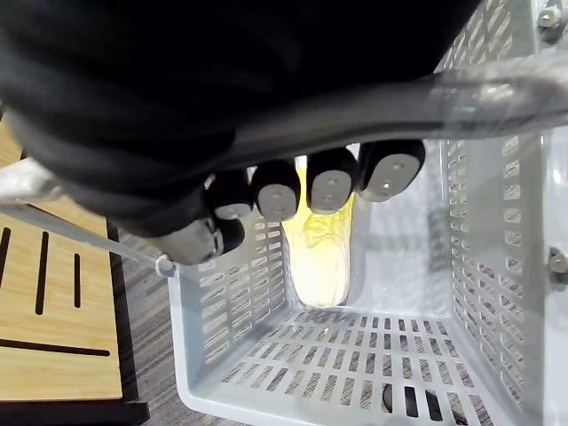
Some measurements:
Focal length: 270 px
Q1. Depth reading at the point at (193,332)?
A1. It's roughly 9.0 inches from the lens.

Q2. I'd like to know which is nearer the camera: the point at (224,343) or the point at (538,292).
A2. The point at (538,292) is nearer the lens.

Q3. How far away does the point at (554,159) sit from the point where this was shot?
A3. 4.5 inches or so.

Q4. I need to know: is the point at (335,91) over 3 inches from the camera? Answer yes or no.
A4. No

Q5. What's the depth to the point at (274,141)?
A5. It's roughly 2.5 inches from the lens.

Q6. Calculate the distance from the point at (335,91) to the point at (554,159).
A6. 4.7 inches

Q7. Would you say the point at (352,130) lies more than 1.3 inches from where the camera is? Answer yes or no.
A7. Yes

